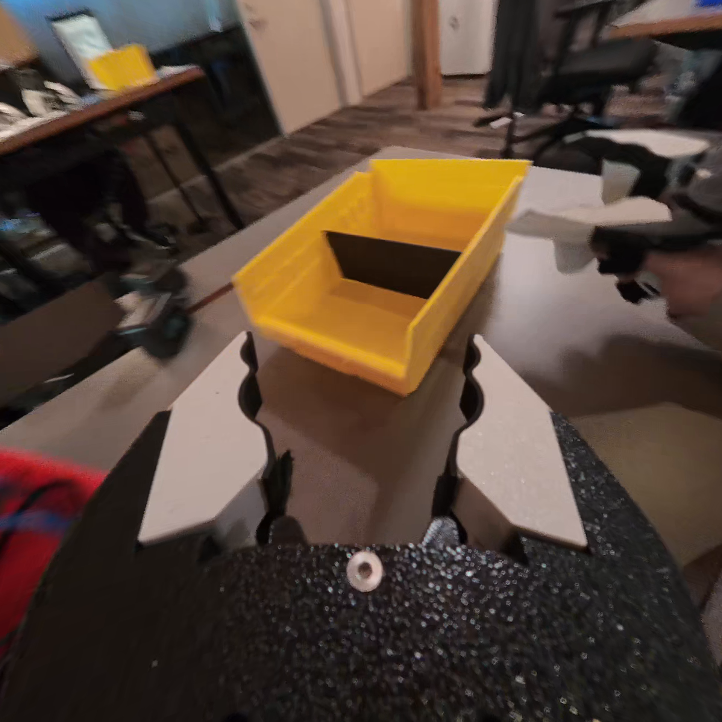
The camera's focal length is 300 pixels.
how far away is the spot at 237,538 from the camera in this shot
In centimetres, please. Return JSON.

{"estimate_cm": 6.6}

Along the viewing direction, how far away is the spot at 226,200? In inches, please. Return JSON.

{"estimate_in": 73.0}

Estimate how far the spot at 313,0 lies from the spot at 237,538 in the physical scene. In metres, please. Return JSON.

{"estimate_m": 4.881}

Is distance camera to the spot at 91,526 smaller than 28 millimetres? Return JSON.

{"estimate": false}

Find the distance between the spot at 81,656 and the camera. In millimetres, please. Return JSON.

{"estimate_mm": 43}

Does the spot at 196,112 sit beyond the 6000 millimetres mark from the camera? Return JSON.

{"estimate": false}

